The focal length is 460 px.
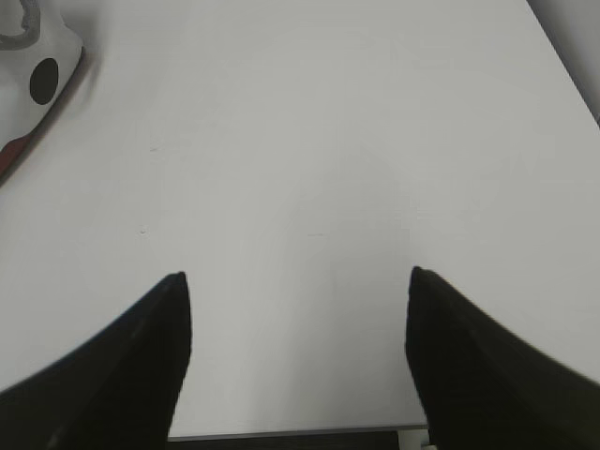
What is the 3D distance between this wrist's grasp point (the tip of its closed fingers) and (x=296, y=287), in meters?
0.25

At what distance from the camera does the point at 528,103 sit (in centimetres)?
46.6

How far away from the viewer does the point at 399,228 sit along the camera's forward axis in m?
0.39

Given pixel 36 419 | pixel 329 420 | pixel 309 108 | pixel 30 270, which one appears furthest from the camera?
pixel 309 108

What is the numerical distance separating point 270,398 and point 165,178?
230mm

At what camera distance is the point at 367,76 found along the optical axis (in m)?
0.51

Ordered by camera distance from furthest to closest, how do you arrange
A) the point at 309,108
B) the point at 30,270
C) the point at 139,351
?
the point at 309,108 → the point at 30,270 → the point at 139,351

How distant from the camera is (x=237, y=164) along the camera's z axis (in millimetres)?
448

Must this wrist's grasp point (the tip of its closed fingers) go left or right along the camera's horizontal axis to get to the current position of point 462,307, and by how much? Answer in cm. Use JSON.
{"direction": "right", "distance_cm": 3.5}

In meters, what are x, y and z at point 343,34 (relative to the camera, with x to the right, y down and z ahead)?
(0.050, -0.208, 0.555)

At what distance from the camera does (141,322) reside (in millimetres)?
91

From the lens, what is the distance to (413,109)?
0.47 metres

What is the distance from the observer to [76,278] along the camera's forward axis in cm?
38.7

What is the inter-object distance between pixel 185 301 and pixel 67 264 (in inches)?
13.03

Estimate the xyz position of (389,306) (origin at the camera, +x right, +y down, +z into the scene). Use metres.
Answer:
(0.067, 0.076, 0.355)

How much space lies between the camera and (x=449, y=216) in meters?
0.40

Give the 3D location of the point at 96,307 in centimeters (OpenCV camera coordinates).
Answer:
(-16.5, 8.0, 37.1)

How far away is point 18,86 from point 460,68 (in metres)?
0.45

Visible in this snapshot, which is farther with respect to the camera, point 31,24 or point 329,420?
point 31,24

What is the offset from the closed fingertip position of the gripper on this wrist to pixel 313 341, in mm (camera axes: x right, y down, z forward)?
(10, 75, 222)

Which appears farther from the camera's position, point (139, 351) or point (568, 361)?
point (568, 361)

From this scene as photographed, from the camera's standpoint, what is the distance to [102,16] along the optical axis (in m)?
0.61

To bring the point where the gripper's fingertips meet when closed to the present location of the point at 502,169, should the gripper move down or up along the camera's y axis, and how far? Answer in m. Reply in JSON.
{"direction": "up", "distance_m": 0.060}

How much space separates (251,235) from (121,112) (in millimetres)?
224

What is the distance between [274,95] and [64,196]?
23.4cm

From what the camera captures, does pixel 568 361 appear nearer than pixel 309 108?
Yes

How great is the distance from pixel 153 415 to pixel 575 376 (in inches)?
3.06
